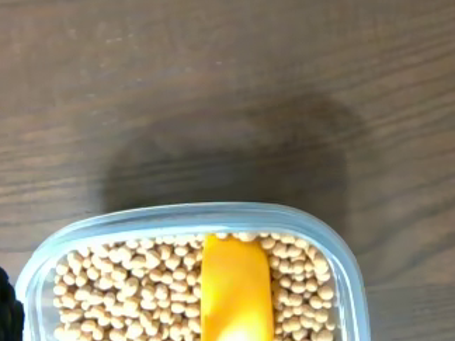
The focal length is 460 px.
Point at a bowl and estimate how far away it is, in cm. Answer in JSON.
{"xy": [197, 218], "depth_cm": 20.7}
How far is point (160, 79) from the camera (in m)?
0.27
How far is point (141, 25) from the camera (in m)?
0.27
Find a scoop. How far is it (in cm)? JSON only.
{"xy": [238, 308], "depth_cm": 20.6}
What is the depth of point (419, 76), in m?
0.26
